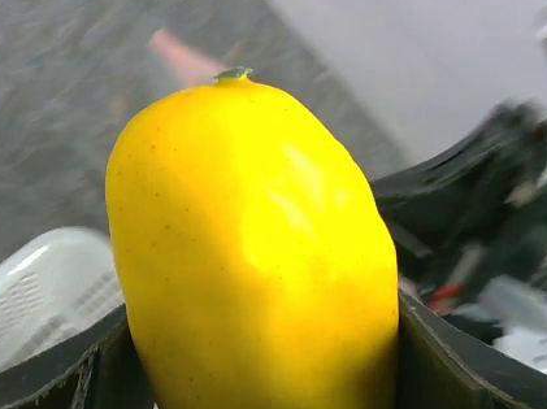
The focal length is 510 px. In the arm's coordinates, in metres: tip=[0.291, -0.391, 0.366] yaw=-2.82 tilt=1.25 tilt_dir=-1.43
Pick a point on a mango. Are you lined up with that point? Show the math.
Mango: pixel (252, 292)
Where the gripper would land if lowered vertically: (273, 299)
Error right in the image ≈ -0.030 m
Error up in the image ≈ -0.010 m
Image right, in the arm's axes = (cos(yaw), sin(yaw)) = (cos(-2.82), sin(-2.82)) = (-0.949, -0.316)
Image up, in the arm's axes = (-sin(yaw), cos(yaw)) = (0.316, -0.949)
Move = error right × image right + error up × image up = -0.030 × (-0.949, -0.316) + (-0.010) × (0.316, -0.949) = (0.025, 0.019) m
Target = tip + move = (0.291, -0.391) + (0.025, 0.019) = (0.316, -0.372) m
Distance to move = √(0.025² + 0.019²) = 0.031 m
Lined up (within 0.02 m)? 0.031 ≥ 0.02, so no
